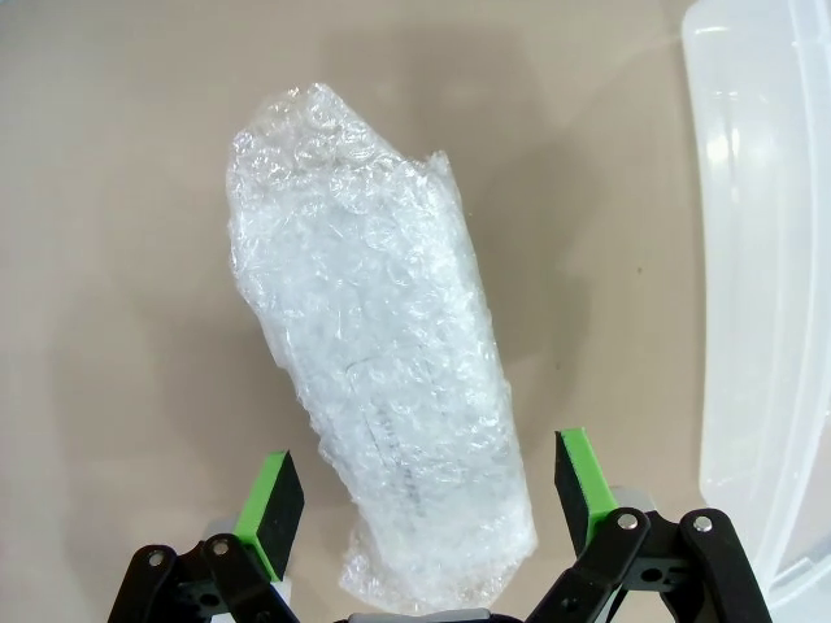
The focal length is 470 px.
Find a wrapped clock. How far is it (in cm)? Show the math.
Pixel: (377, 377)
Edges: (289, 373), (491, 322)
Size in pixels = sqrt((491 - 289)^2 + (373 - 322)^2) = 208 px
Physical size: about 5.3 cm
Distance = focal length * physical size / size in pixels = 470 * 5.3 / 208 = 12.0 cm
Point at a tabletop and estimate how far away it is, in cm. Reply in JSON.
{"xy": [130, 260], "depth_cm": 17.5}
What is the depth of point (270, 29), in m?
0.153
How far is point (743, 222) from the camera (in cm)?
20.6
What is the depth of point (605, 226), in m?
0.197
